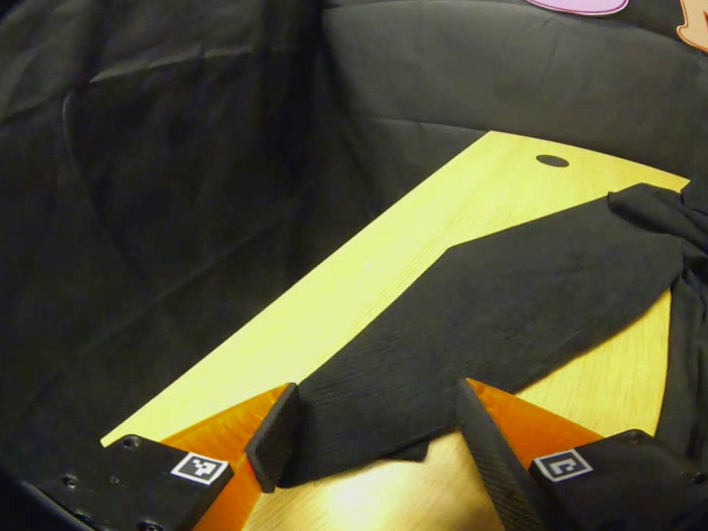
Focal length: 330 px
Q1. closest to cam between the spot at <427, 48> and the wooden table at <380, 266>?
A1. The wooden table at <380, 266>.

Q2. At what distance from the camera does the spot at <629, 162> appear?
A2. 39.1 cm.

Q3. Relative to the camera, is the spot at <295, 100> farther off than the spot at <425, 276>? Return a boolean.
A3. True

